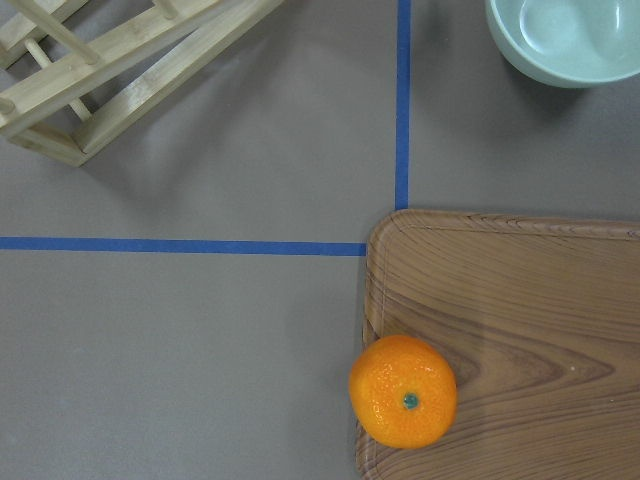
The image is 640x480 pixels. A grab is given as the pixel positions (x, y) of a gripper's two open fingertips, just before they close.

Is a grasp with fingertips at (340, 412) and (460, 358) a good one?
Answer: Yes

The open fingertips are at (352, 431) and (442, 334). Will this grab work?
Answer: Yes

